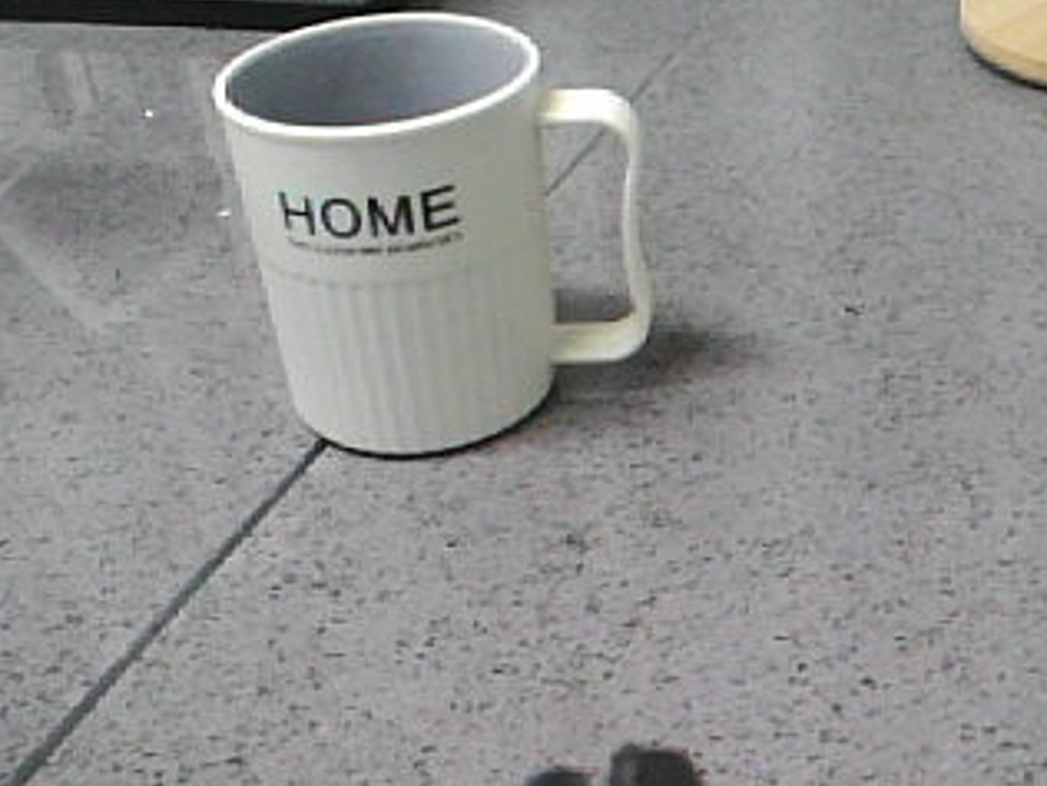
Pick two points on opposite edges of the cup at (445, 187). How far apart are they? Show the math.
Physical size ~ 11.3 cm
Opposite edges: (400, 14), (507, 425)
Apparent size = sqrt((507 - 400)**2 + (425 - 14)**2) = 425 px
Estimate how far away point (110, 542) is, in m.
0.411
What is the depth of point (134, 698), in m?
0.361
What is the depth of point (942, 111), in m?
0.599
